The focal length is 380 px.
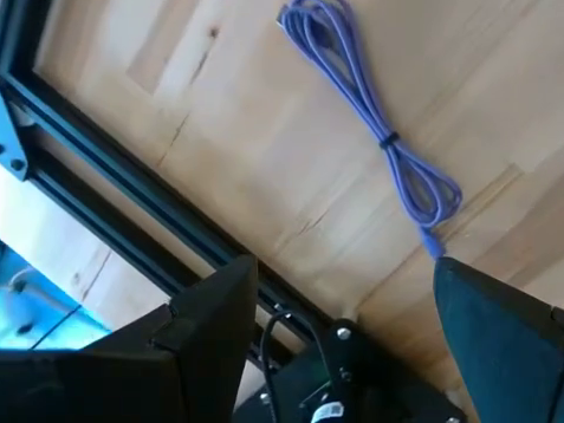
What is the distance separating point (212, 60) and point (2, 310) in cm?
236.7

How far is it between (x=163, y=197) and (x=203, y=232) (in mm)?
40

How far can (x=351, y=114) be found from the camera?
0.788 ft

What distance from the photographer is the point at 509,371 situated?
6.9cm

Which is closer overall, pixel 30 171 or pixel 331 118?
pixel 331 118

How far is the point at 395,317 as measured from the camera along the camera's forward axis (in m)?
0.28

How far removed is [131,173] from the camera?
0.30 metres

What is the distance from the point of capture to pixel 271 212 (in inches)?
11.29

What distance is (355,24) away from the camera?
221mm

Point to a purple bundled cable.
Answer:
(376,111)

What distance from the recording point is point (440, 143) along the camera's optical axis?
22.7 centimetres

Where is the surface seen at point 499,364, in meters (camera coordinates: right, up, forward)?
(0.043, -0.031, 0.072)

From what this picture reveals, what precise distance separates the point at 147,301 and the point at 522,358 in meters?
0.34

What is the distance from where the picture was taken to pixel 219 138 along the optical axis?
279mm

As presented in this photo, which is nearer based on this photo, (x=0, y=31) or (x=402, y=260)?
(x=402, y=260)

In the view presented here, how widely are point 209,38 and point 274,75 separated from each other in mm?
50

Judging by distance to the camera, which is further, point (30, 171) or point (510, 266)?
point (30, 171)

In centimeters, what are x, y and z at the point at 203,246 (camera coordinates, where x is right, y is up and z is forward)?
(-6.0, -2.7, 30.2)
